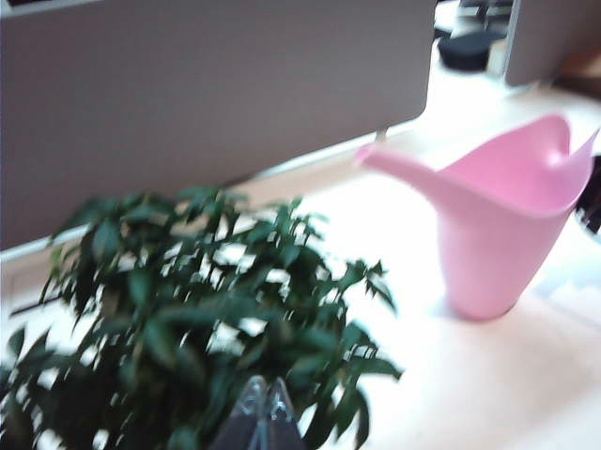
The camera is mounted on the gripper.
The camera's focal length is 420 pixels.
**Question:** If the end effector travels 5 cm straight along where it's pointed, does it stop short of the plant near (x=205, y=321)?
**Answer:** Yes

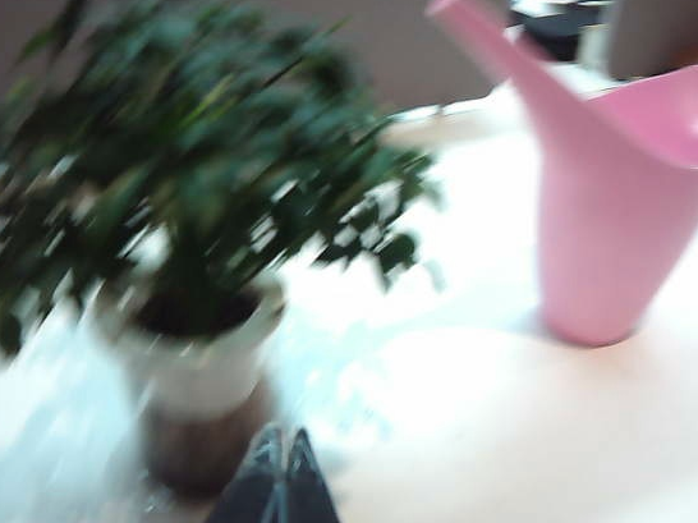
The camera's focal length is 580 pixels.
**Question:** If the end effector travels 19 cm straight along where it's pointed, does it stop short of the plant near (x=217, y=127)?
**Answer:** No

